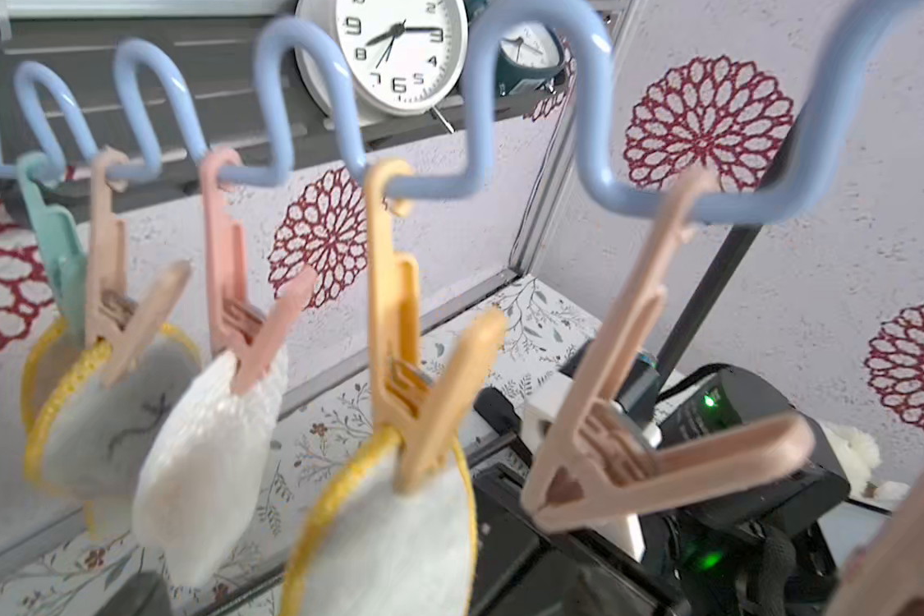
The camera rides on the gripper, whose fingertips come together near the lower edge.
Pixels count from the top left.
gripper translation to the orange plastic clothespin at (402, 310) (millimeters):
5 to the right, 17 up, 66 forward
